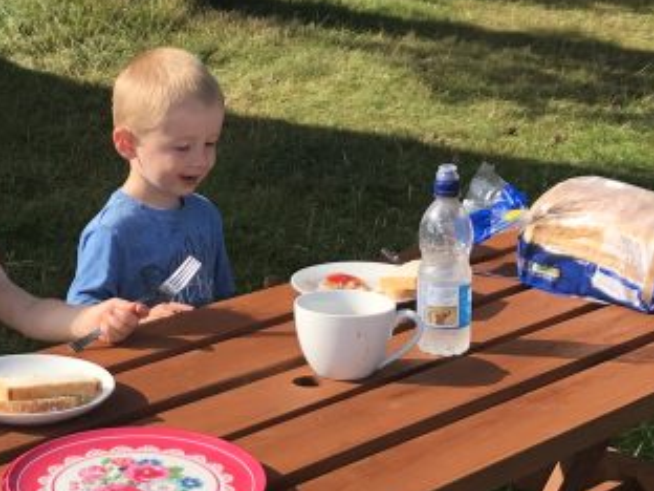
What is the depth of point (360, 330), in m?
2.45
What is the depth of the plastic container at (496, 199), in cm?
317.4
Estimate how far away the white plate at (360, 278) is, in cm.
286.1
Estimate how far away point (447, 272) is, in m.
2.56
